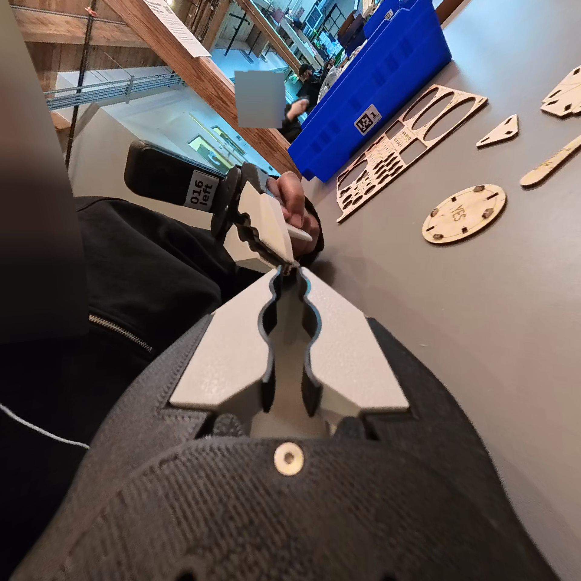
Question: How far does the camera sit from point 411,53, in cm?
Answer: 36.8 centimeters

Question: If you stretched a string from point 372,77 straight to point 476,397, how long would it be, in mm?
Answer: 485 millimeters

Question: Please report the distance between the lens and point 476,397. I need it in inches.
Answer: 4.4 inches

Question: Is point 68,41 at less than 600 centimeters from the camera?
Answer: yes

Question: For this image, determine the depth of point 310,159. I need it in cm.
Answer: 49.4 centimeters

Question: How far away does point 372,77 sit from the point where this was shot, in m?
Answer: 0.393 meters

